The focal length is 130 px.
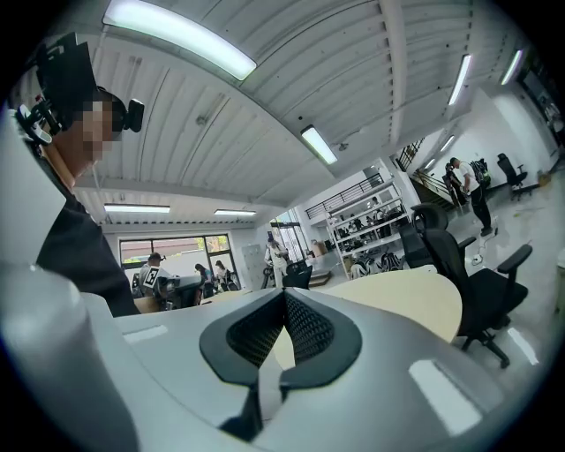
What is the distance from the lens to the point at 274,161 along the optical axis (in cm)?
250.5

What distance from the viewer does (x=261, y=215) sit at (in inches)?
193.48

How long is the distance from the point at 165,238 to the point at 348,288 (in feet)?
15.53

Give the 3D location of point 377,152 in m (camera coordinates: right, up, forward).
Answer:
(2.561, 1.967, 2.957)

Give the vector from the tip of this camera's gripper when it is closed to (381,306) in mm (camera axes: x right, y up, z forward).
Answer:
(519, -382, 432)

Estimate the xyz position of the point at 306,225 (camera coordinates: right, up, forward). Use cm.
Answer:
(101.8, -7.4, 588.8)

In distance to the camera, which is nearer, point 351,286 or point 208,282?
point 351,286

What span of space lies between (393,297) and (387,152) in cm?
391.5

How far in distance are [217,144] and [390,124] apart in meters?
3.50

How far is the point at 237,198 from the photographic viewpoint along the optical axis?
3.19 metres

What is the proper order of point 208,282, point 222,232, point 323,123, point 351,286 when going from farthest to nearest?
point 222,232
point 208,282
point 323,123
point 351,286

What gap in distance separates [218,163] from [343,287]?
2.47m

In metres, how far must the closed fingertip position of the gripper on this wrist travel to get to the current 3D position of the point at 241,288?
5.14

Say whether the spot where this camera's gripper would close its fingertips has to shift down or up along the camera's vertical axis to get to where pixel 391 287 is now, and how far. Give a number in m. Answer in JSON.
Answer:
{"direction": "down", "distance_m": 0.351}

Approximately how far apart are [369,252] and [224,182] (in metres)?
4.22

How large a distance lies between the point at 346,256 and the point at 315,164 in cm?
252.1

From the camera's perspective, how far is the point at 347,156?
9.930 feet

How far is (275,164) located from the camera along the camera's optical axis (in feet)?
8.51

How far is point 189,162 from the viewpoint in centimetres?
171.9

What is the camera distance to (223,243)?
465.6 centimetres

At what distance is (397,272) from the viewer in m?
0.80

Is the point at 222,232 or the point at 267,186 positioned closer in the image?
the point at 267,186

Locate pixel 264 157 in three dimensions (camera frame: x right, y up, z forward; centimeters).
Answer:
(-36.1, 122.3, 229.2)

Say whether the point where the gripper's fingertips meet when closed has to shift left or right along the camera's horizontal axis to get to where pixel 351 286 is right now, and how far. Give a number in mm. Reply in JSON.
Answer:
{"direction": "right", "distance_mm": 562}

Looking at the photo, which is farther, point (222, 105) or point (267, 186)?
point (267, 186)

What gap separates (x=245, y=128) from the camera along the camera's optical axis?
5.167 ft

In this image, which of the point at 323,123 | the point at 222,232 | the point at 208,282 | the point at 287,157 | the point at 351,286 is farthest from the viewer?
the point at 222,232
